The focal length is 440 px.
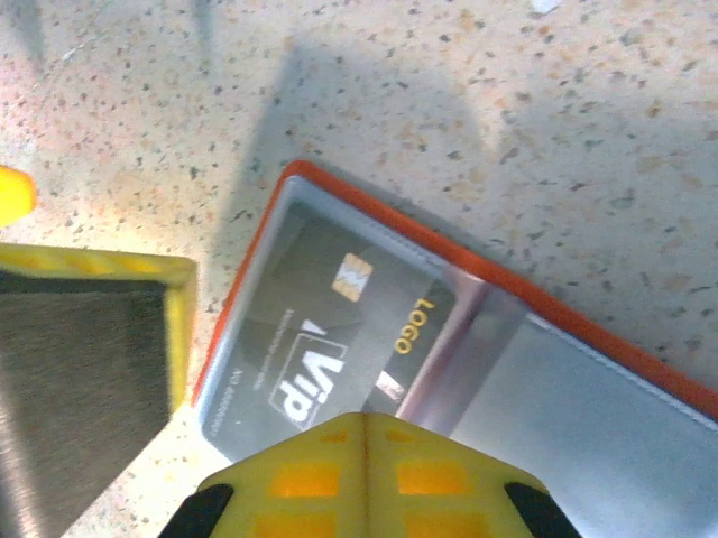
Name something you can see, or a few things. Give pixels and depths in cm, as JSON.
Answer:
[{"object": "dark credit card", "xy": [324, 325], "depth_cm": 13.4}]

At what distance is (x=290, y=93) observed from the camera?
13.2 cm

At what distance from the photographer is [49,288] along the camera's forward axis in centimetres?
7.0

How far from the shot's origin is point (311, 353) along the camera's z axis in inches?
5.38

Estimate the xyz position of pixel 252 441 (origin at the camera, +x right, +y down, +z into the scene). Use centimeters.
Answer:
(-3.7, 5.8, 15.0)

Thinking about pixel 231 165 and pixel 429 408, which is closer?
pixel 429 408

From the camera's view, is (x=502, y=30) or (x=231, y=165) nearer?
(x=502, y=30)

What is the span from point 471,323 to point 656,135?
0.059m

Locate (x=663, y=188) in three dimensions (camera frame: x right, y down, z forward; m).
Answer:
(0.066, -0.018, 0.094)

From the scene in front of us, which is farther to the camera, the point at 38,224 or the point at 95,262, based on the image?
the point at 38,224

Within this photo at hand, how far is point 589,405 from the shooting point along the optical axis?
0.333ft

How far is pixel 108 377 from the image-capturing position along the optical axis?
0.083 meters

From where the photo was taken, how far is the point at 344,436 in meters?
0.079

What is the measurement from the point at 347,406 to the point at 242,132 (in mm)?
92

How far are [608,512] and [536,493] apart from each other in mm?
59

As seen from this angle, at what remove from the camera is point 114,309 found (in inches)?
3.15

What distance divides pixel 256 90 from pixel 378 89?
42 millimetres

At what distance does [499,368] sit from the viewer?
0.368 feet
